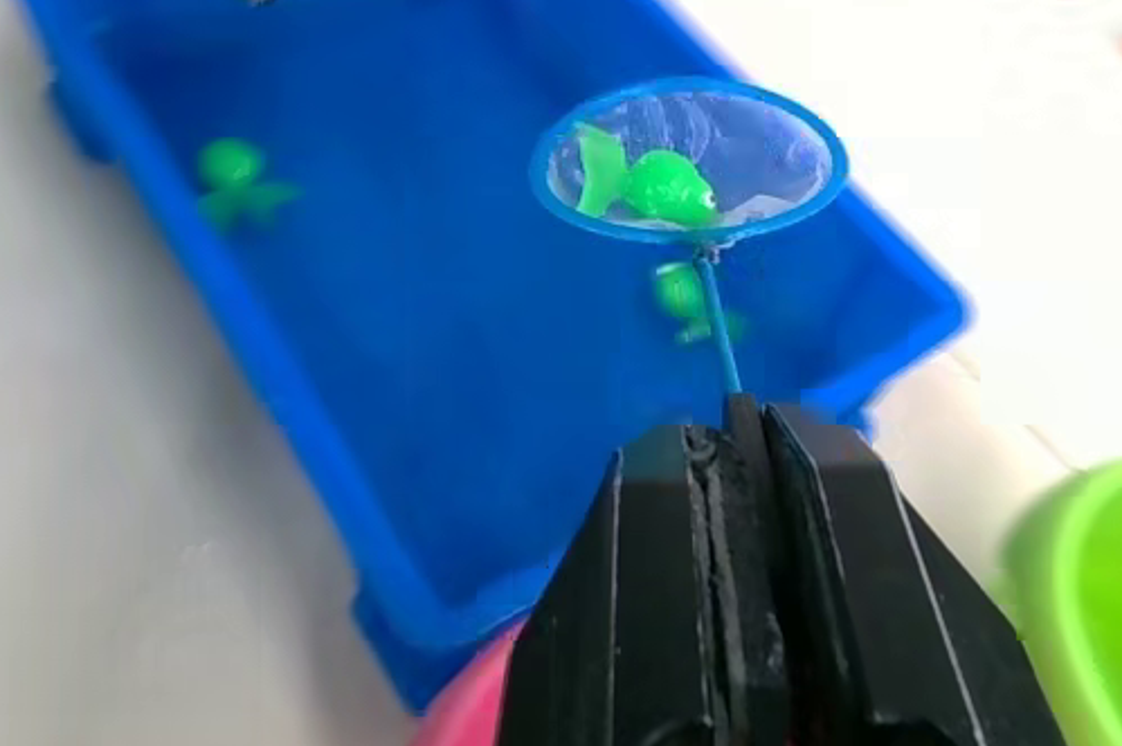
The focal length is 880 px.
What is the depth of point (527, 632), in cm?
6.4
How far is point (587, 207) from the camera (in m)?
0.212
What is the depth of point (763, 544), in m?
0.071
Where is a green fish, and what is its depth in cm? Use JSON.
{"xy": [664, 187], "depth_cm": 21.2}
